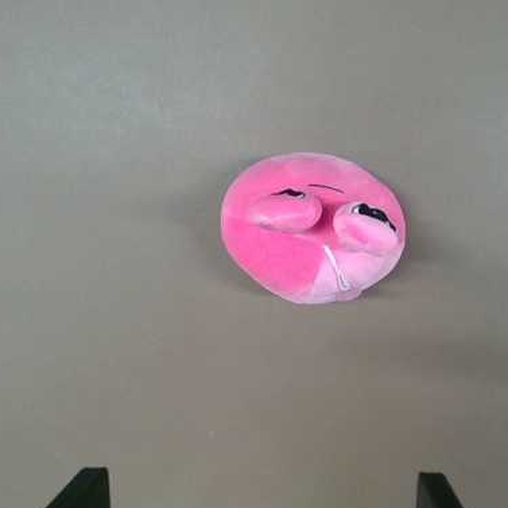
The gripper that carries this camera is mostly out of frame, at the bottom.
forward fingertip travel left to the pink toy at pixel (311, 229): 30.4 cm
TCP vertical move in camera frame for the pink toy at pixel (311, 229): up
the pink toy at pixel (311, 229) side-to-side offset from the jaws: right 2.3 cm
